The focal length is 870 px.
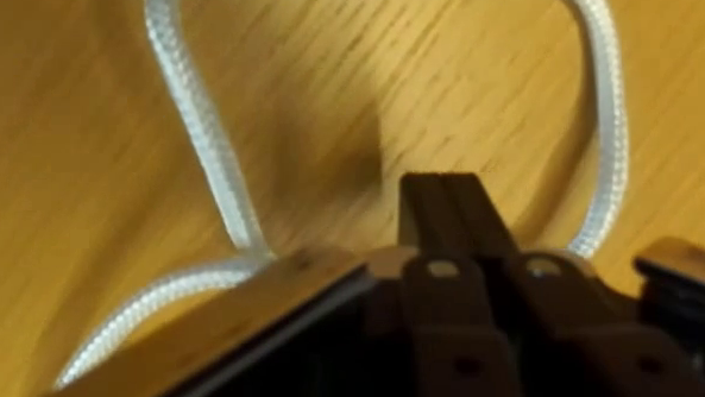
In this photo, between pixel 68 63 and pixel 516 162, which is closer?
pixel 68 63

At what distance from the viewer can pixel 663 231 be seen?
21.4cm

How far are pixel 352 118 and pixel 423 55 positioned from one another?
0.02 metres

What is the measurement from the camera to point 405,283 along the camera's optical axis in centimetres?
12.1

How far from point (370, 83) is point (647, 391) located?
103 millimetres

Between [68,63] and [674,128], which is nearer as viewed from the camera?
[68,63]

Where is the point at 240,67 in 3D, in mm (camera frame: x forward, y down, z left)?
(175, -27, 23)

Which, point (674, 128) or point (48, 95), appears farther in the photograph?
point (674, 128)

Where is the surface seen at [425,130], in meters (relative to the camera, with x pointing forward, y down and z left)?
(0.190, -0.015, -0.016)

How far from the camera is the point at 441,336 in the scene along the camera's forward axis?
0.10 m

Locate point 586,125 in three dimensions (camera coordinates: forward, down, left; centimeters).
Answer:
(20.0, -1.7, -5.3)

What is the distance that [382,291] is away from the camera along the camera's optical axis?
0.412ft

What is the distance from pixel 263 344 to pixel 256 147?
7.9 cm

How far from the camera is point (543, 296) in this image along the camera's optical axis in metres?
0.12

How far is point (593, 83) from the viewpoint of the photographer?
0.650 ft

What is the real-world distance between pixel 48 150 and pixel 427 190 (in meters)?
0.07

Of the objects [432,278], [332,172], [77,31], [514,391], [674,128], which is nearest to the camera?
[514,391]

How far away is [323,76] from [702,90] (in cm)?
9.0

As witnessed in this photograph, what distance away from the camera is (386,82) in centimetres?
18.4

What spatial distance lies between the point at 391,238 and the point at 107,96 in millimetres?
69

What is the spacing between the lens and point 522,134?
197 millimetres

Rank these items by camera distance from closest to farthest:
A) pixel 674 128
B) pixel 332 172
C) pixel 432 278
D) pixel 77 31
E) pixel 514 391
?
pixel 514 391
pixel 432 278
pixel 77 31
pixel 332 172
pixel 674 128

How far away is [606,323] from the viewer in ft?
0.37
